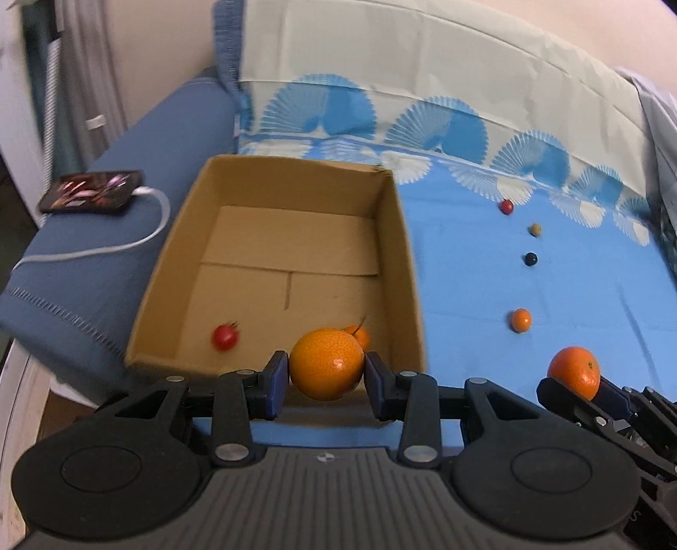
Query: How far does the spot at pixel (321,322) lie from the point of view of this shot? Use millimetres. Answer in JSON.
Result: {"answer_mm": 410}
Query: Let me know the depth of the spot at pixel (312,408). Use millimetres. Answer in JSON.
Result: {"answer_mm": 303}
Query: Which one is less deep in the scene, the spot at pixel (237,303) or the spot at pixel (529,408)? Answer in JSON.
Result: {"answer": "spot at pixel (529,408)"}
